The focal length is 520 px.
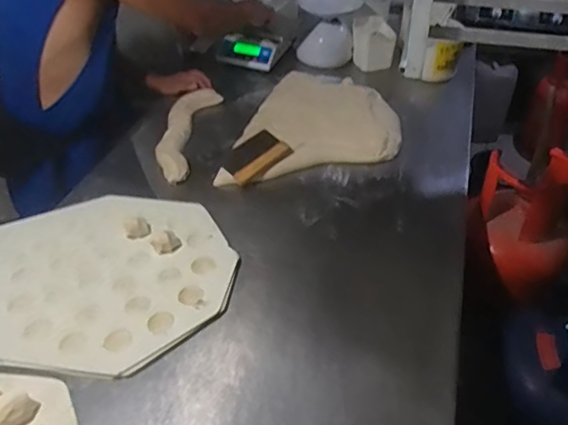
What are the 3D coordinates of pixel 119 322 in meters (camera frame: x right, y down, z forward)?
(-0.275, 0.186, 0.926)

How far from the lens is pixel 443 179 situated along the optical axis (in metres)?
1.186

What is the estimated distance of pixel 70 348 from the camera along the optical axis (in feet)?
2.929

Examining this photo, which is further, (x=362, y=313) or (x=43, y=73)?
(x=43, y=73)

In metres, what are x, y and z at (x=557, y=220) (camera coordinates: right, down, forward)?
(0.632, 0.019, 1.148)

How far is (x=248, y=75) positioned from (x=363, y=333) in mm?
945

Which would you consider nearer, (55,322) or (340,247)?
(55,322)

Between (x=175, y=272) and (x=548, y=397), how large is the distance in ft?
2.375

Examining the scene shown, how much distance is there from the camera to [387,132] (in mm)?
1302

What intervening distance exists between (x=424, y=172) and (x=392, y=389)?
0.579 metres

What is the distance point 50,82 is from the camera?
47.32 inches

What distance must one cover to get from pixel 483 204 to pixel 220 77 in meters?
0.853

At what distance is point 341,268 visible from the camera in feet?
3.298

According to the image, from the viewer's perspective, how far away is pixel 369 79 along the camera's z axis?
1.628 m

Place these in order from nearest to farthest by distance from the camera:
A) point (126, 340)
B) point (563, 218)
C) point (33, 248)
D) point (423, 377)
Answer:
point (423, 377) → point (126, 340) → point (33, 248) → point (563, 218)

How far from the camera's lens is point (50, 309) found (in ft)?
3.163

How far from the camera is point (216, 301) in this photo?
3.124 feet

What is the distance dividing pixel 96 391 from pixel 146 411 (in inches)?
3.44

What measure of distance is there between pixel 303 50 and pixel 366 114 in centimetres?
43.9

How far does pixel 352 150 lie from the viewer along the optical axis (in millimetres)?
1256

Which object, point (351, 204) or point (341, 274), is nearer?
point (341, 274)

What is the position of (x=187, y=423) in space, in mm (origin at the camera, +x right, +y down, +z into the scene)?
(-143, 316, 802)

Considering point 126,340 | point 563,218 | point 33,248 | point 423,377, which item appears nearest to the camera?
point 423,377
